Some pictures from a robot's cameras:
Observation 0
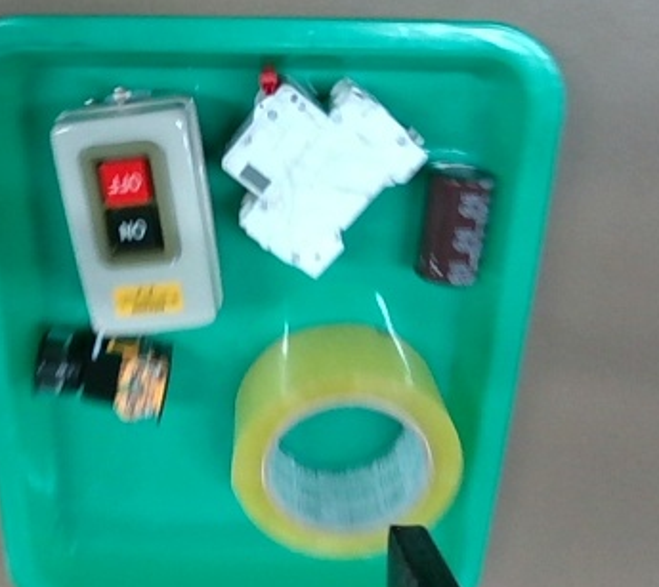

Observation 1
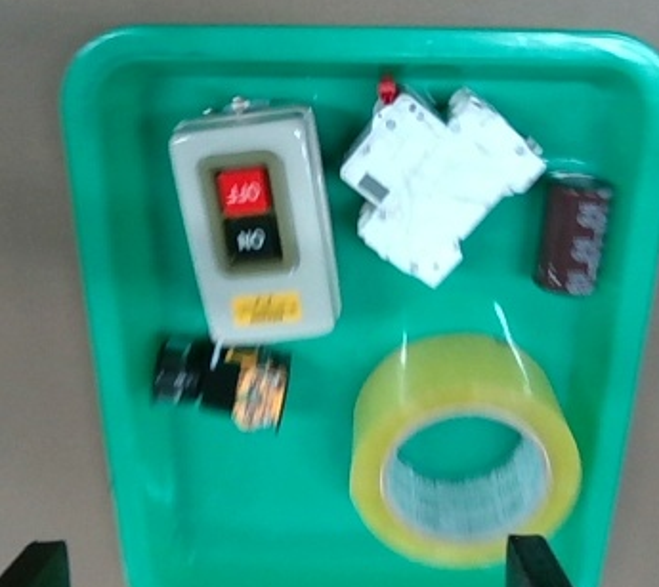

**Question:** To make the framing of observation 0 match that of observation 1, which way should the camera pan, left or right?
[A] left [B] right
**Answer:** [A] left

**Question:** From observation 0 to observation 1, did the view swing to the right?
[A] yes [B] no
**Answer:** [B] no

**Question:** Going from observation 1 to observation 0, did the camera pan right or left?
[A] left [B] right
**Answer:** [B] right

